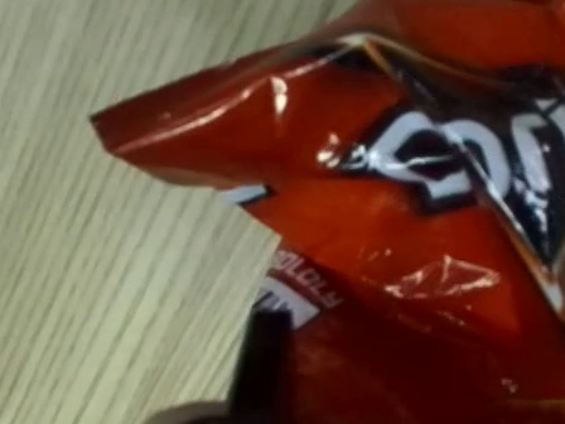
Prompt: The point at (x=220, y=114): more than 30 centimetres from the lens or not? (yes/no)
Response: no

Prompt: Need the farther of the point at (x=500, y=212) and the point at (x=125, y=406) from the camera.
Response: the point at (x=125, y=406)

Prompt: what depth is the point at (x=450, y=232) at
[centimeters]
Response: 14.8 centimetres

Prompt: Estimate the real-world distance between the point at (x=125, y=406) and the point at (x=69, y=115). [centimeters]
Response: 9.0 centimetres

